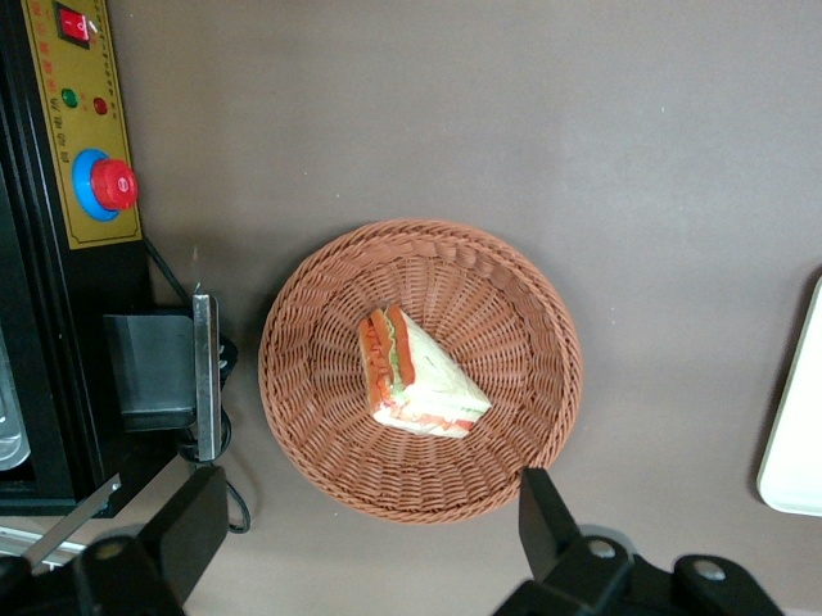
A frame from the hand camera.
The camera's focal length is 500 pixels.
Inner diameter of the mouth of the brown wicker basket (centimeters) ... 27.1 cm
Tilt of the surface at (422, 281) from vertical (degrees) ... 85°
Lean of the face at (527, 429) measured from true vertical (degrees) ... 30°
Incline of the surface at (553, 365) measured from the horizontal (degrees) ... 66°
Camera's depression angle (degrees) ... 77°
